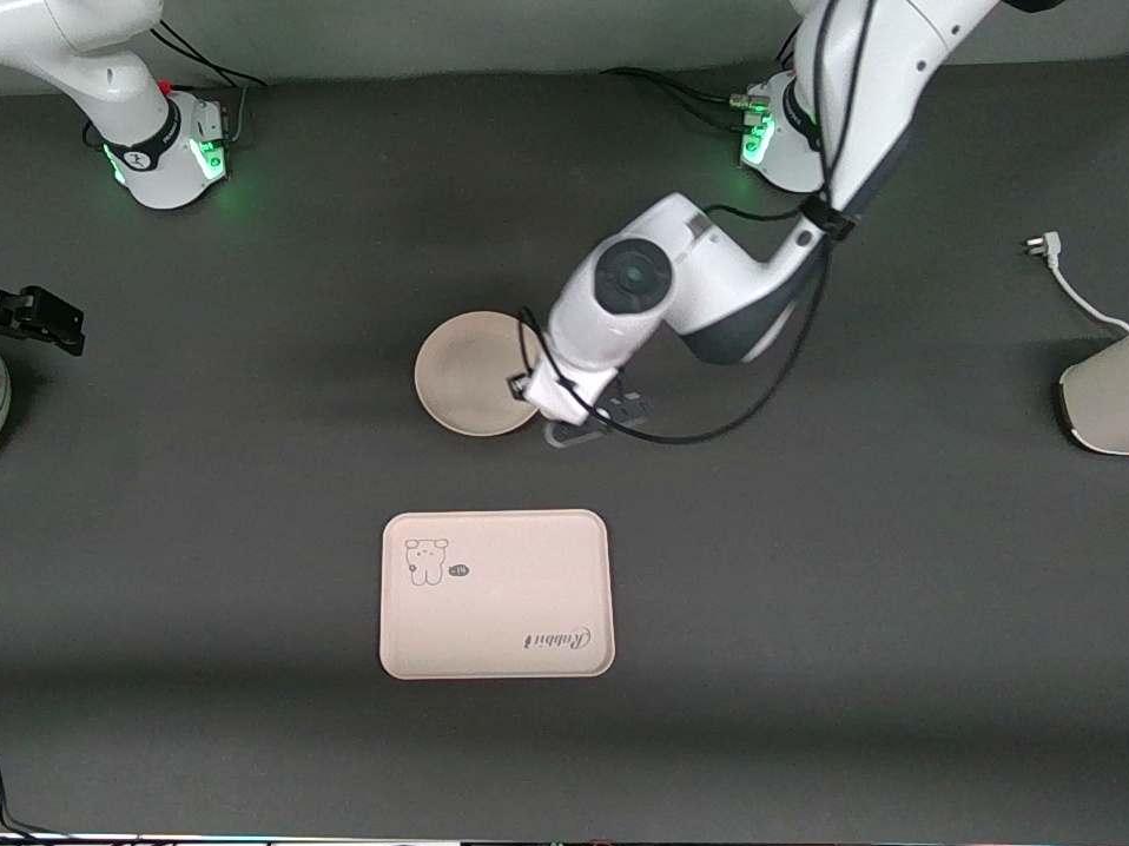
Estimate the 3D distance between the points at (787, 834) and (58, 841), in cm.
89.2
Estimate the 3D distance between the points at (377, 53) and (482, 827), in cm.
119.3
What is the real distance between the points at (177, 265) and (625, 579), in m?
0.842
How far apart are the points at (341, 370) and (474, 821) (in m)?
0.637
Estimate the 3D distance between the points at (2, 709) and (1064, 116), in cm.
183.0
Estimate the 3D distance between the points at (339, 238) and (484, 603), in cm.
62.2
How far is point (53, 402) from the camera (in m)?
1.158
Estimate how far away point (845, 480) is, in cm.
105.9
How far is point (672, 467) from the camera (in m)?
1.078
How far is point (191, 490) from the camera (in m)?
1.097
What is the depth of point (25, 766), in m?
0.978
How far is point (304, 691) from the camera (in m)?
0.997
